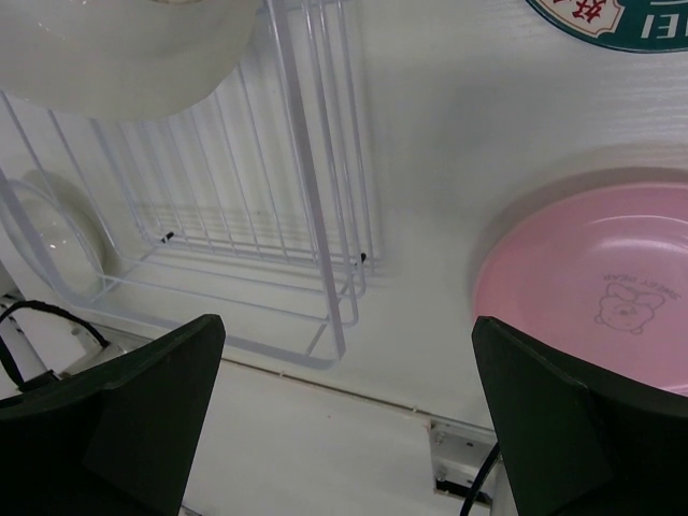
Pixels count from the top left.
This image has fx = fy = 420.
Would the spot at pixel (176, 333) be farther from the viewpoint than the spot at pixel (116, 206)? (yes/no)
no
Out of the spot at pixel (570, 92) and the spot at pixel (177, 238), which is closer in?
the spot at pixel (570, 92)
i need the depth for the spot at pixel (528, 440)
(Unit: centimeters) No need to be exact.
around 10 cm
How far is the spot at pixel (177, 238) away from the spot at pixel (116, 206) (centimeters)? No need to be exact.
around 9 cm
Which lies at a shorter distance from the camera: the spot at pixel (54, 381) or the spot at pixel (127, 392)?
the spot at pixel (127, 392)
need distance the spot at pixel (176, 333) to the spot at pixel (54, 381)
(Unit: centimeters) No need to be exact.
around 58 cm
